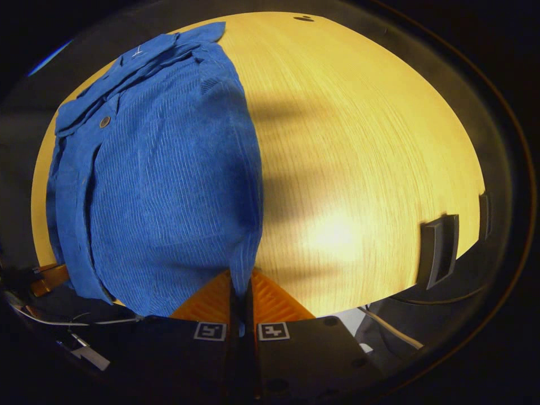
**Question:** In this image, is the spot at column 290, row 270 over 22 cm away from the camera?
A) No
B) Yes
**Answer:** A) No

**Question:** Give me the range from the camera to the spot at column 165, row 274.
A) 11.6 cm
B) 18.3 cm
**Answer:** A) 11.6 cm

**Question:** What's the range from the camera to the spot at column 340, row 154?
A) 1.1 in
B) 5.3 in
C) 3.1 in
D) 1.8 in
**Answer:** B) 5.3 in

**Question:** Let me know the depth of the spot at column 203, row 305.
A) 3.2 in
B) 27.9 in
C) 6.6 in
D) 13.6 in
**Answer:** A) 3.2 in

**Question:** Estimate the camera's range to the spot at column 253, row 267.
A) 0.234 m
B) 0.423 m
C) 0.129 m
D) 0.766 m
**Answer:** C) 0.129 m

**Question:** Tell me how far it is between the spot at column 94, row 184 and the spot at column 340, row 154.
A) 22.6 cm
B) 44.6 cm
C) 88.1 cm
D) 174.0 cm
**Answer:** A) 22.6 cm

